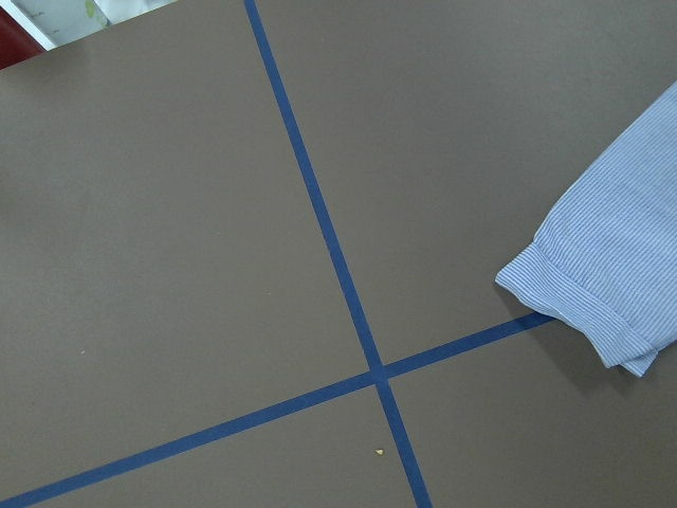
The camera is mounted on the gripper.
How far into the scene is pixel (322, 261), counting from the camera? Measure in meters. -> 0.395 meters
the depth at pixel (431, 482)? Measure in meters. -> 0.343 meters
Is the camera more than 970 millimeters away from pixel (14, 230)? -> no
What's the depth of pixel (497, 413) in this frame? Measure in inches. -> 13.8 inches
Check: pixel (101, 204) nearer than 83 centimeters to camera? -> yes
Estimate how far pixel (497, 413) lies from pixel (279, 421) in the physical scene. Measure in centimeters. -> 15.8 centimeters
